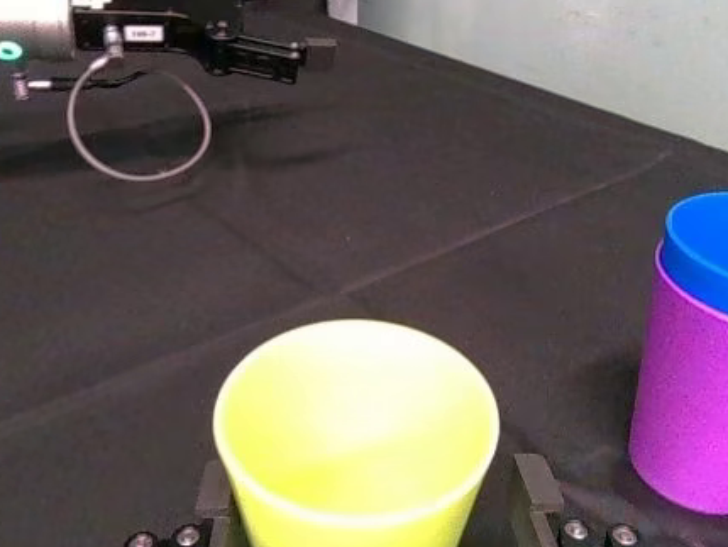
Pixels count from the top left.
Which has the lower depth value, the spot at pixel (x=352, y=334) or the spot at pixel (x=671, y=403)?
Answer: spot at pixel (x=352, y=334)
Let me check the distance from the spot at pixel (x=341, y=143) to the spot at pixel (x=481, y=358). Give it in inches. Just the number.
Answer: 9.8
distance from camera to the spot at pixel (x=544, y=171) in inches? Just the number.
Answer: 18.1
Length of the straight line joining the spot at pixel (x=352, y=334) and the spot at pixel (x=691, y=88) in inches? Just the number.
Answer: 28.9
What depth would a depth sensor at the camera report for the spot at pixel (x=691, y=88) in inches? Just the number.
Answer: 30.3
does the spot at pixel (x=341, y=143) sit closer to the lens than the spot at pixel (x=375, y=224) does
Reply YES or NO.
Answer: NO
Tell me how far into the scene the spot at pixel (x=481, y=358) sits, measured from the camera. Give it in inches. Just the number.
Answer: 11.5
